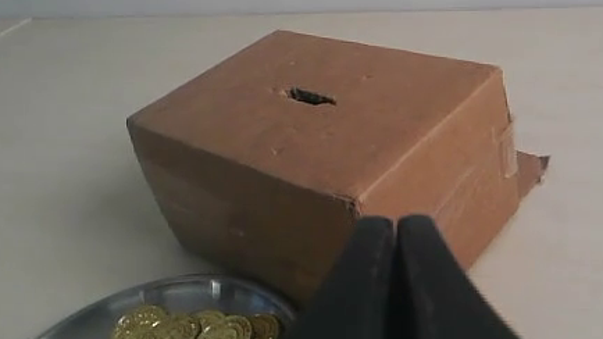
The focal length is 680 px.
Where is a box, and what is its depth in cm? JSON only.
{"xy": [309, 132], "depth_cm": 36.3}
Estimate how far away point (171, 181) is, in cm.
42.2
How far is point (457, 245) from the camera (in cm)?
38.0
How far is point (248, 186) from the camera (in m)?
0.36
